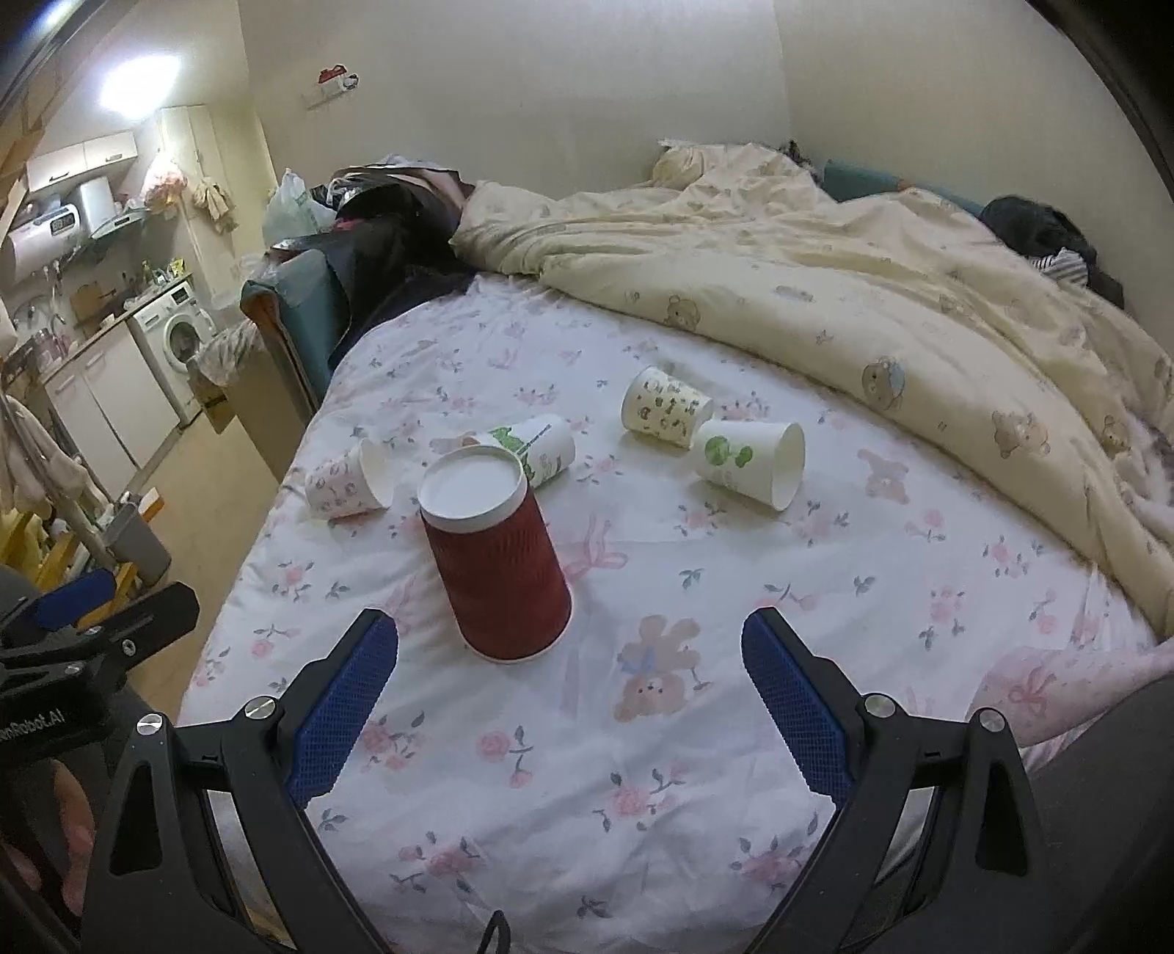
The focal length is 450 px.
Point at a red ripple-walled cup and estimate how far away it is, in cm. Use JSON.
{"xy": [491, 544], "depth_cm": 22.9}
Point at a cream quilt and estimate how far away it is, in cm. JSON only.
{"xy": [890, 299], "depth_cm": 45.9}
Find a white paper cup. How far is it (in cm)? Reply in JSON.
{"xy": [756, 459], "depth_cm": 32.3}
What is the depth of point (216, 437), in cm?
174.1
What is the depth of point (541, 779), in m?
0.217
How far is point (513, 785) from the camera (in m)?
0.217
